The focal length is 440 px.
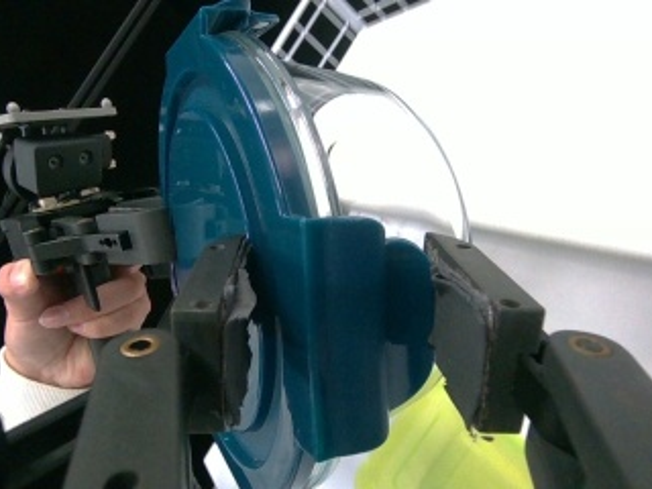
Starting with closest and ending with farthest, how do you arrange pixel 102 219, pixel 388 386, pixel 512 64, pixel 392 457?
1. pixel 388 386
2. pixel 102 219
3. pixel 392 457
4. pixel 512 64

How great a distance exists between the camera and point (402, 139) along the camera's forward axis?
0.544 ft

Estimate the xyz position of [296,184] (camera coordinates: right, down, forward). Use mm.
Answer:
(-6, -13, 92)

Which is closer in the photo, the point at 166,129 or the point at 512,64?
the point at 166,129

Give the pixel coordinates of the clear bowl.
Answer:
(388,153)

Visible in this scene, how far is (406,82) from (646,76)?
1.061 ft

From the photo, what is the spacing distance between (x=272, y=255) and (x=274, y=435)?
0.192 ft

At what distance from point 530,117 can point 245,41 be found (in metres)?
0.402

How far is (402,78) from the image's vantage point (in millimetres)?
657

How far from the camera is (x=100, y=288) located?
0.243 m

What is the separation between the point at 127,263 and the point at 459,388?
0.180 metres

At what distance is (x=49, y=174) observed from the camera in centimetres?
22.7

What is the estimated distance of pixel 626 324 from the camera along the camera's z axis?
0.967 ft

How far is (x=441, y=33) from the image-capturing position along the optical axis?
627 mm

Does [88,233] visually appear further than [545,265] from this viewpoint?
No

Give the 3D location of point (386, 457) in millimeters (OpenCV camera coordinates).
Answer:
(44, 159, 333)

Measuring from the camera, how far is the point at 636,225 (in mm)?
321

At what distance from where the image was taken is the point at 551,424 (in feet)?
0.220
